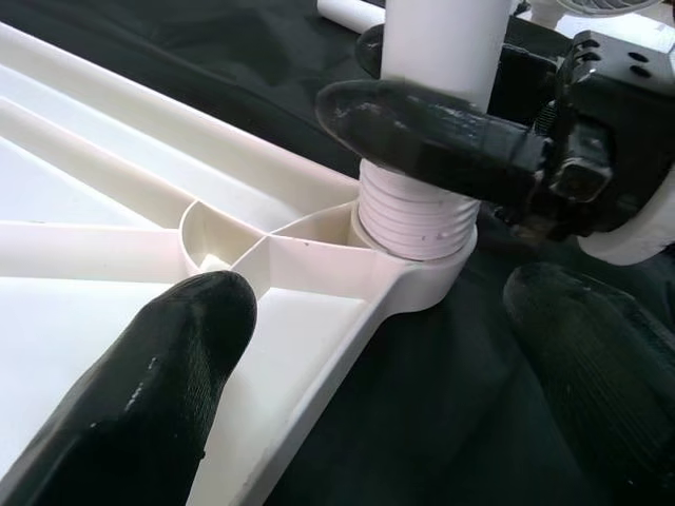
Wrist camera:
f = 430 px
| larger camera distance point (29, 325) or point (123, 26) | Point (123, 26). |
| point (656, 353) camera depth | 6.2 cm. |
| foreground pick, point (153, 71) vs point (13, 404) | Point (13, 404). |
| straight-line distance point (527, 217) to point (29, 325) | 17.5 cm. |
